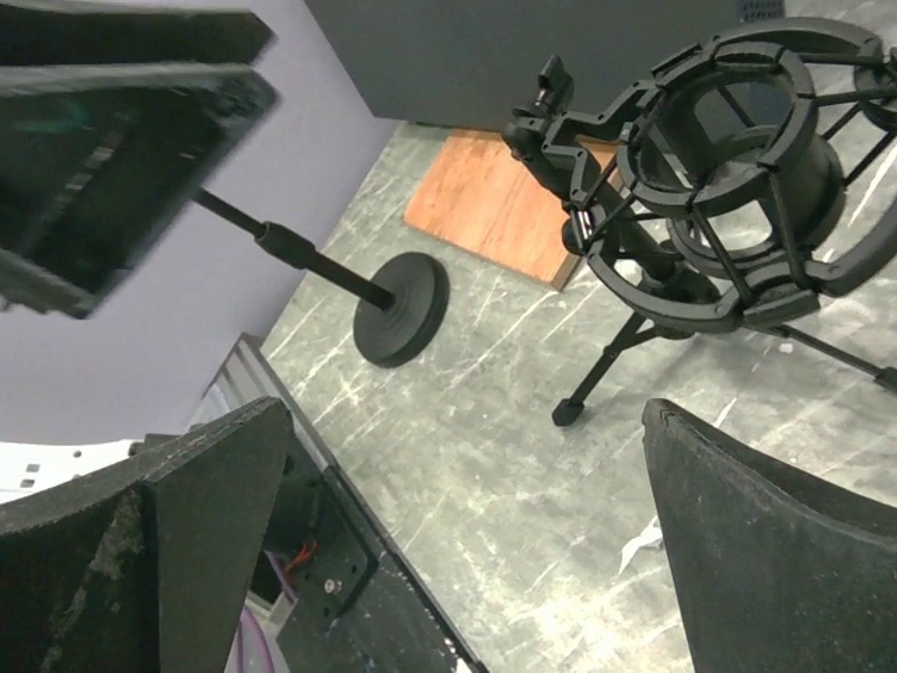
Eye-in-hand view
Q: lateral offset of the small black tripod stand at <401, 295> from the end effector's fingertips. That's 0.069 meters to the left.
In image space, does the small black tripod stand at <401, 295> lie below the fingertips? No.
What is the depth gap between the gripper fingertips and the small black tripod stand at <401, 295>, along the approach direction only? Estimated 0.290 meters.
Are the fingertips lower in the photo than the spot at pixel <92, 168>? Yes.
